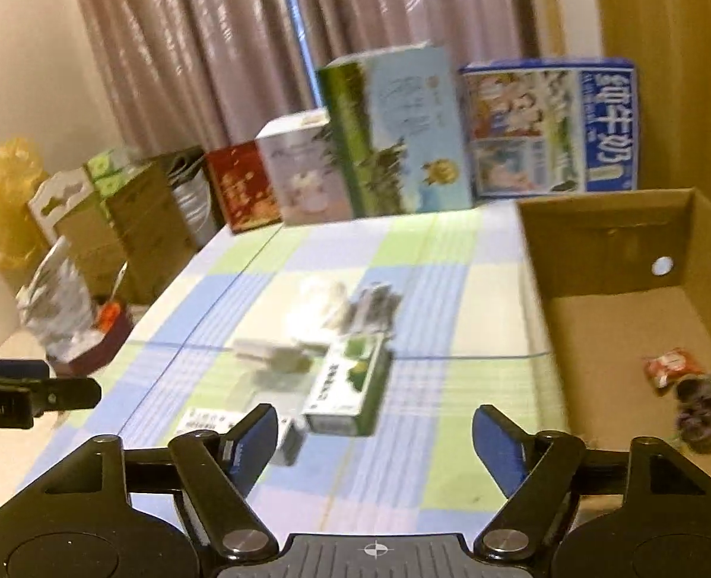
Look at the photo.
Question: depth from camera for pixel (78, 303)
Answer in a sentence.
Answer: The camera is 115.8 cm from pixel (78, 303).

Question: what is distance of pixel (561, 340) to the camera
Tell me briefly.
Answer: Somewhere near 42.2 cm.

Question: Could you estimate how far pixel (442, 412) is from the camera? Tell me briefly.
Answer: Close to 39.6 cm.

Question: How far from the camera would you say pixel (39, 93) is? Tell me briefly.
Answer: Roughly 146.8 cm.

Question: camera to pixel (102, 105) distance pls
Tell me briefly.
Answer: Somewhere near 177.5 cm.

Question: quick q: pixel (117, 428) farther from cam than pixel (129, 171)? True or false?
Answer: False

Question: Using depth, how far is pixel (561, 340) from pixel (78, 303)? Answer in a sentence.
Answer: They're about 128.2 cm apart.

